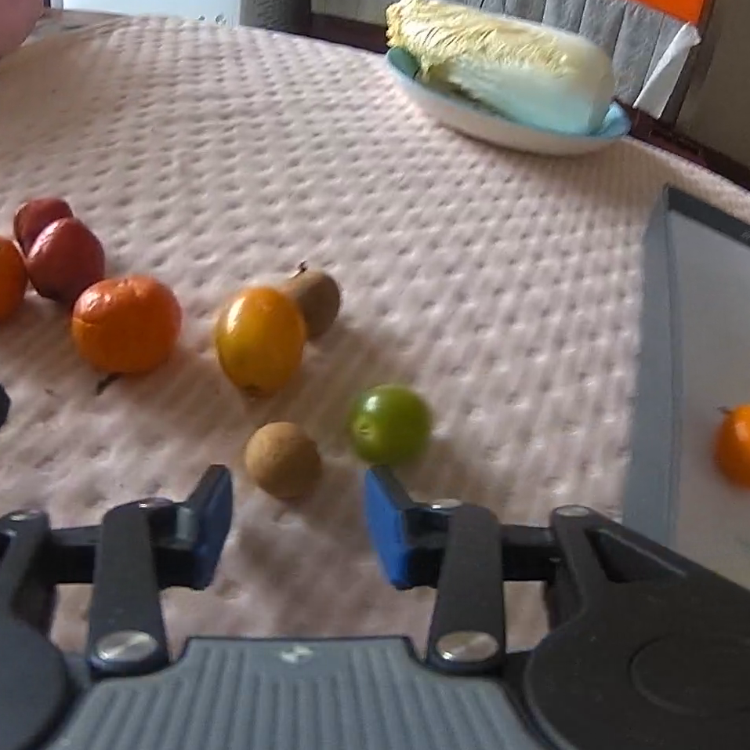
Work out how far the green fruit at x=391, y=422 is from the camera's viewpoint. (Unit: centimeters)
17.9
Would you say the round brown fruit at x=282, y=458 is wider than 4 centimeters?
nope
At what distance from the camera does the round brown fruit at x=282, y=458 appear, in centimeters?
16.9
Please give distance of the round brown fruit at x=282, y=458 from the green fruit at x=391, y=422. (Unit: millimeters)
36
